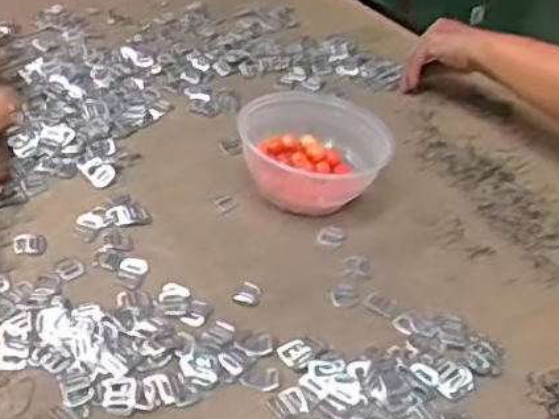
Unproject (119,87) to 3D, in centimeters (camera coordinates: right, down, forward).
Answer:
(-20.7, -15.5, 101.0)

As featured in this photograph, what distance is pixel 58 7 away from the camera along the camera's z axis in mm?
1174

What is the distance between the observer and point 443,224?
89.5 cm

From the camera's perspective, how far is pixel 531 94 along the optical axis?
40.10 inches

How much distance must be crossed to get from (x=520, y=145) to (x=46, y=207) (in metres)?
0.594

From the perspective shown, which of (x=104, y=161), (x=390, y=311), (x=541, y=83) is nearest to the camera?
(x=390, y=311)

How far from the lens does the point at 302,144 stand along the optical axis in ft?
3.058

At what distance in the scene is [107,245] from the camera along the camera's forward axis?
78.4 centimetres

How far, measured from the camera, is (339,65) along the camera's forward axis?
114.6 centimetres

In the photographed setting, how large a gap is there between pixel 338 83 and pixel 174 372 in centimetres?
57.6

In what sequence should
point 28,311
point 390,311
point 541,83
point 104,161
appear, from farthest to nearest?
point 541,83 → point 104,161 → point 390,311 → point 28,311

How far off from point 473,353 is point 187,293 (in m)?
0.264

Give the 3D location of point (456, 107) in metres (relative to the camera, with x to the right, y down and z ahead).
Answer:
(0.224, -0.129, 1.088)

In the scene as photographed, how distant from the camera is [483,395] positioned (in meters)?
0.708

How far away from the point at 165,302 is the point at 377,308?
8.05 inches

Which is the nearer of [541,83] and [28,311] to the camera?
[28,311]

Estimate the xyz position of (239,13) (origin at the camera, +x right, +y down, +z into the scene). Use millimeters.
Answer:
(-68, -304, 1275)

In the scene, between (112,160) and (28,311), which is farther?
(112,160)

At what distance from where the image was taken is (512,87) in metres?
1.047

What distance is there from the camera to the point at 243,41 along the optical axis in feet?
3.828

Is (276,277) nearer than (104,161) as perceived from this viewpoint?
Yes

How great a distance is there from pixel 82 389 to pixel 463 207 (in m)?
0.487

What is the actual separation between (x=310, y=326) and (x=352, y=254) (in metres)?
0.122
